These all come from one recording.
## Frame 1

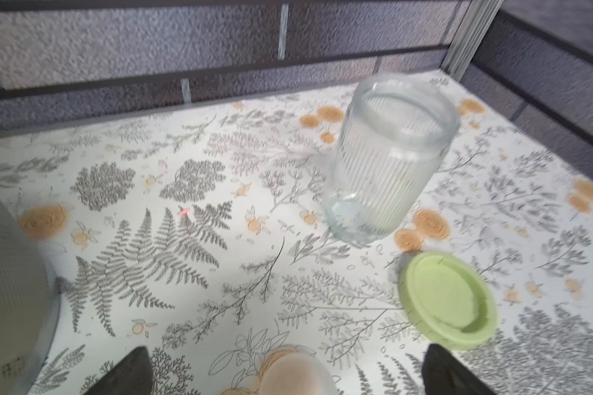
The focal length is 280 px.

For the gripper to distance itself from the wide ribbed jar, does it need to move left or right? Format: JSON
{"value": "left"}
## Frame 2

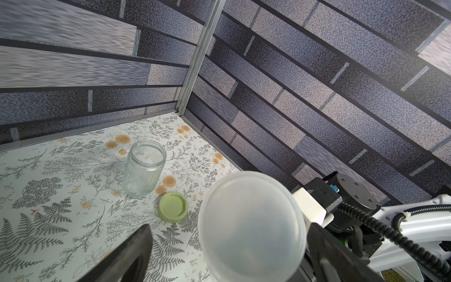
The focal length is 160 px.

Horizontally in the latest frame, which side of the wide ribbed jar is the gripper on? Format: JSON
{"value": "right"}
